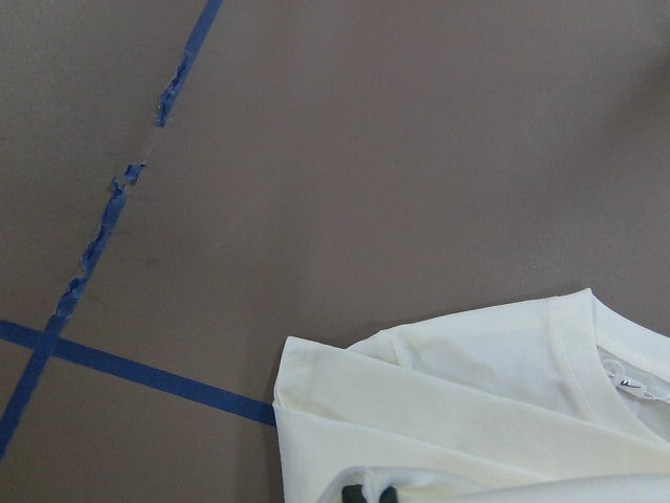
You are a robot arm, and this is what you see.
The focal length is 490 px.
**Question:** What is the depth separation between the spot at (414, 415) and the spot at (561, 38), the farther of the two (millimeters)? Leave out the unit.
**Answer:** 91

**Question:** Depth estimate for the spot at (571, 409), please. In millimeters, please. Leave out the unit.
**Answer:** 275

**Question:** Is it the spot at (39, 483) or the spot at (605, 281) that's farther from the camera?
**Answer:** spot at (605, 281)

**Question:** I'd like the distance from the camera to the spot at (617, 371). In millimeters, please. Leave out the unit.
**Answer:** 284

